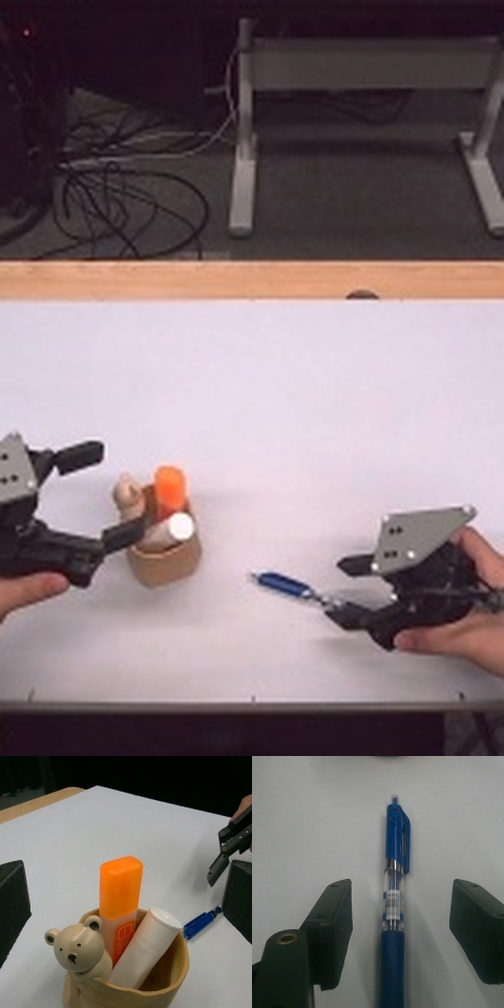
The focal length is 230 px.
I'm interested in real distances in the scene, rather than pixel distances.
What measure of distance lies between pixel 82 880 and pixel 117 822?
0.665 ft

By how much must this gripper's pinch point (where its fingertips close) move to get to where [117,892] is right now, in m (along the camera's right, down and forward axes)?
(-0.003, 0.011, 0.029)

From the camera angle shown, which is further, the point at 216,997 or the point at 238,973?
the point at 238,973

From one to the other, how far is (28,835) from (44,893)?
0.545 feet

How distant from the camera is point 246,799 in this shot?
1.032 feet

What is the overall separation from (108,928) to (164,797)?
948 mm

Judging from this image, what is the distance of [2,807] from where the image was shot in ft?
6.492

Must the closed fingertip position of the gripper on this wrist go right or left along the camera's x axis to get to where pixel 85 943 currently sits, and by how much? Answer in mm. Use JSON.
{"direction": "left", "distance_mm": 18}

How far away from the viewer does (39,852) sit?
0.361 meters

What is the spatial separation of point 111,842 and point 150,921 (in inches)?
10.98

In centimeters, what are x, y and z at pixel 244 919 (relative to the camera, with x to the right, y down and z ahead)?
(4.5, 1.4, 8.9)

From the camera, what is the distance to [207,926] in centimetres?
27.2

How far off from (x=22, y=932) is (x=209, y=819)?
0.458 meters

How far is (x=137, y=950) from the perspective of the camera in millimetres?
150

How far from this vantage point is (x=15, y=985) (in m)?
0.193

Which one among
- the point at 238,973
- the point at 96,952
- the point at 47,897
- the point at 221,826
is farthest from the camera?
the point at 221,826

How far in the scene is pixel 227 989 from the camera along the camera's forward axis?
21.2 centimetres

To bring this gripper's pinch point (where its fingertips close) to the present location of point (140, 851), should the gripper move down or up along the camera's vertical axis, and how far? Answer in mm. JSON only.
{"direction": "up", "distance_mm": 48}

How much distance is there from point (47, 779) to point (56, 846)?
1.280 m

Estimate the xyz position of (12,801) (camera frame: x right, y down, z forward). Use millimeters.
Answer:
(-1102, -777, 2121)

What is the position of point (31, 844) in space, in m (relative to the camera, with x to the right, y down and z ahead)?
(-0.161, -0.063, 0.375)

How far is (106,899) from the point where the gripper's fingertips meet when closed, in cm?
3.6

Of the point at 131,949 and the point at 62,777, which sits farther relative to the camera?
the point at 62,777

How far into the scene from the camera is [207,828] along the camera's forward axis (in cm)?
48.4

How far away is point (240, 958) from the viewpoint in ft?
0.793

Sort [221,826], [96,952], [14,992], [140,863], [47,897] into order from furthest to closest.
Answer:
1. [221,826]
2. [47,897]
3. [14,992]
4. [140,863]
5. [96,952]

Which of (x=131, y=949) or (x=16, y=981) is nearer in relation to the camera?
(x=131, y=949)
